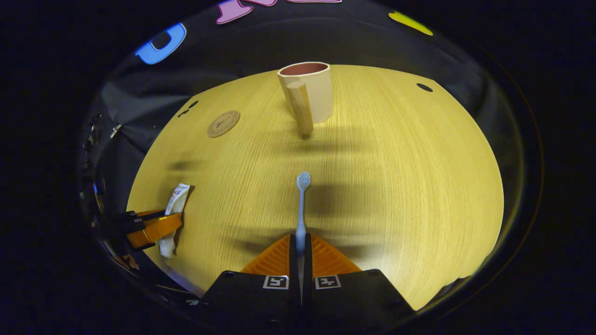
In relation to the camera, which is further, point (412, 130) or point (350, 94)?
point (350, 94)

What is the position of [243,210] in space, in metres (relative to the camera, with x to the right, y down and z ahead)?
(-0.074, 0.060, 0.187)

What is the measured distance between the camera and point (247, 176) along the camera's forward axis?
0.705ft

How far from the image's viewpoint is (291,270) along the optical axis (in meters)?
0.07

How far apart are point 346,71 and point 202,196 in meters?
0.51

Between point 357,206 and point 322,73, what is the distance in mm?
193

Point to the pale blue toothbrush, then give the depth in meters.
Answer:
[302, 200], 0.171 meters

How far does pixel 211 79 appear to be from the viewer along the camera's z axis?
18.28 inches

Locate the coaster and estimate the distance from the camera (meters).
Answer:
(223, 123), 0.306 meters

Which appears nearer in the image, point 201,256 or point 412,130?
point 201,256

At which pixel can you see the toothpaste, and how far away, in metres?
(174, 207), 0.188 metres

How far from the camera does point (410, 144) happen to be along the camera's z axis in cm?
18.3

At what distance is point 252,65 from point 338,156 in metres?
0.54

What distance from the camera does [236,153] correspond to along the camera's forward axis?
0.24 m

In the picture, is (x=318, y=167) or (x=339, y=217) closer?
(x=339, y=217)

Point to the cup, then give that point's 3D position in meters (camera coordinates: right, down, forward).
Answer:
[312, 90], at (0.018, -0.123, 0.173)

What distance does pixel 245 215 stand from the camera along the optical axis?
0.600ft

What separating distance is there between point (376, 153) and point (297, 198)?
0.426 feet

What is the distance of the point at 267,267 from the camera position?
7.5cm

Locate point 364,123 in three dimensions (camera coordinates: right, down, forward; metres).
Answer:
(0.109, -0.090, 0.220)

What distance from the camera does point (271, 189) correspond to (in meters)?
0.20
